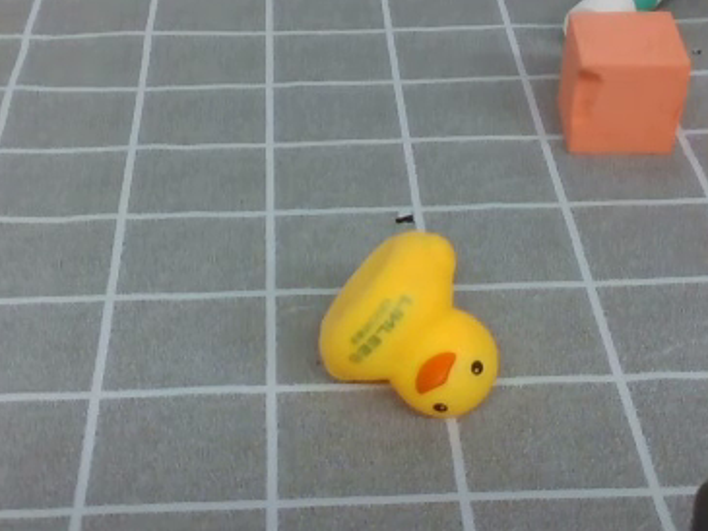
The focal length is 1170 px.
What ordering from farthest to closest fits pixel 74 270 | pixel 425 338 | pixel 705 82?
pixel 705 82 > pixel 74 270 > pixel 425 338

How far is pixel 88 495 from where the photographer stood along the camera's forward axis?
0.315 meters

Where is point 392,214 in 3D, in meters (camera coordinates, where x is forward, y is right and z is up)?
(0.410, 0.014, 0.018)

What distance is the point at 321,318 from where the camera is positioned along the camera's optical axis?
0.367 meters

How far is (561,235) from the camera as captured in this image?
400 millimetres

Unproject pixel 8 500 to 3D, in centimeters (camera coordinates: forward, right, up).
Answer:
(31.3, -9.2, -6.3)

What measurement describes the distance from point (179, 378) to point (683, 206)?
187 millimetres

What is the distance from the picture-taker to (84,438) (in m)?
0.330

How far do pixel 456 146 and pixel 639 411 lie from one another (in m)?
0.141

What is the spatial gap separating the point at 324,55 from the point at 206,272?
0.477ft

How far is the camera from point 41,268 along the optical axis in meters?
0.386

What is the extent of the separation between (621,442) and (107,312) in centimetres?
16.2

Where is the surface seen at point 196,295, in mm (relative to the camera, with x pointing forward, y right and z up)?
(376, -51, -10)

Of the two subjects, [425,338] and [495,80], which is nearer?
[425,338]

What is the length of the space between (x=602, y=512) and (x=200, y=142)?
21.3 cm

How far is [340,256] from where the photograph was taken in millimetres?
391

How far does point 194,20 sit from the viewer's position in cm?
51.6

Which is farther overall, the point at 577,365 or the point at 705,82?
the point at 705,82

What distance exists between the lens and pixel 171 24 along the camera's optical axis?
0.513 meters

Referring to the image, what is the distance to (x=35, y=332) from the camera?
1.190ft

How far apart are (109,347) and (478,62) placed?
21.2 cm

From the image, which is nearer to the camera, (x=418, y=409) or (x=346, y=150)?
(x=418, y=409)

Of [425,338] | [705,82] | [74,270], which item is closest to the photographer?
[425,338]
